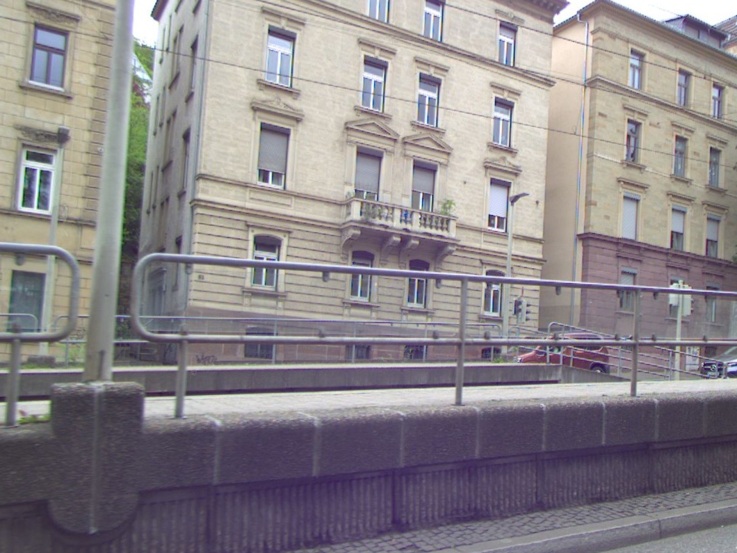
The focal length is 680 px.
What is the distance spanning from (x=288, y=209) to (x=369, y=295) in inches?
166

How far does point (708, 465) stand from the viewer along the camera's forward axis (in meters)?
5.77

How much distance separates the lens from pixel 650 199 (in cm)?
3247

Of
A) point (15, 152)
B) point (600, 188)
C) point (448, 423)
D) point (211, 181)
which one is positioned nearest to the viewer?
point (448, 423)

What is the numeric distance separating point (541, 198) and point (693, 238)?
8.10 meters

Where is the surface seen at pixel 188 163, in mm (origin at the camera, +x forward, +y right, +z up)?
(24330, -6152, 3692)

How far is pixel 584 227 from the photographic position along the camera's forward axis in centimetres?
3057

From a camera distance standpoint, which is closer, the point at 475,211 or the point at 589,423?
the point at 589,423

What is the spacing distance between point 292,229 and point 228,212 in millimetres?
2251

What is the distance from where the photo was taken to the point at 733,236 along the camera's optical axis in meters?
35.3

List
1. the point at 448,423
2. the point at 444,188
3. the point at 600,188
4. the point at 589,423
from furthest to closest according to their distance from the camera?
1. the point at 600,188
2. the point at 444,188
3. the point at 589,423
4. the point at 448,423

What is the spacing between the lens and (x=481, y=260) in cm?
2779

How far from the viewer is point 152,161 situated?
31.0m

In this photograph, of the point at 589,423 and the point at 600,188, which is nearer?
the point at 589,423

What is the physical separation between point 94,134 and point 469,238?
24405mm

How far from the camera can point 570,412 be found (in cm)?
501

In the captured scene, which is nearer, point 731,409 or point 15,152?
point 731,409

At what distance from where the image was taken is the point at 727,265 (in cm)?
3499

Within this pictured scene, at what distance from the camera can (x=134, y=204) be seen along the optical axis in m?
39.2

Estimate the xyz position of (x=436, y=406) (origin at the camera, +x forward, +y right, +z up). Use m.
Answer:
(4.55, 0.46, -0.84)

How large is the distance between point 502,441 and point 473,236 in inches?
921

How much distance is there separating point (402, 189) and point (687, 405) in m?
21.2

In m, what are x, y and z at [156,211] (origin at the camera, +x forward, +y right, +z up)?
(29.31, -8.76, 2.56)
